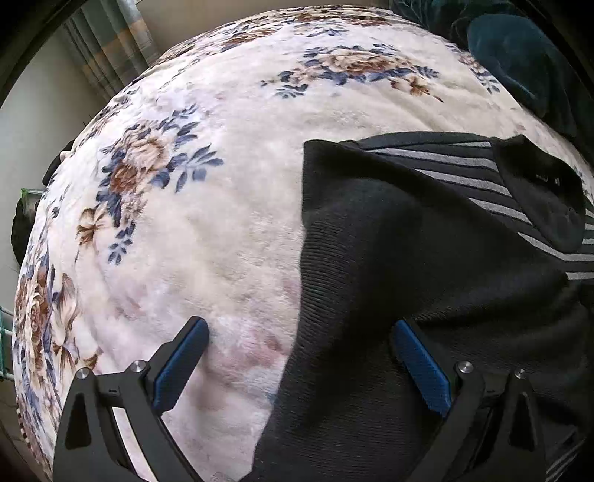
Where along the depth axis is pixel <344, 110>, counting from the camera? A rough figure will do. 0.18 m.
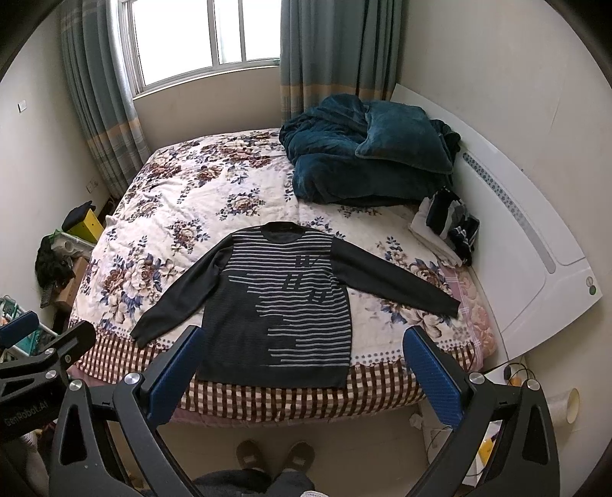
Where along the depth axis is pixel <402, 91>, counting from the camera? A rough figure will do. 1.39 m.
